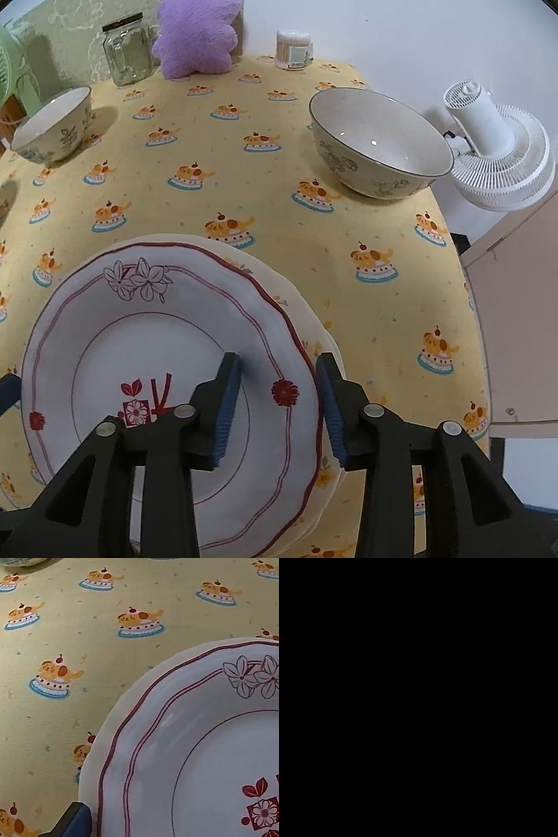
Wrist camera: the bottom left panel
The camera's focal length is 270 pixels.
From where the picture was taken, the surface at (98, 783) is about 12.0 cm away.
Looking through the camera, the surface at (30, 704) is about 19.4 cm away.
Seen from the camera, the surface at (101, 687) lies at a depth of 19.6 cm.
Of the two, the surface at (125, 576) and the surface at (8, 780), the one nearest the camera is the surface at (8, 780).
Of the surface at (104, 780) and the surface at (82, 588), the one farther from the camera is the surface at (82, 588).
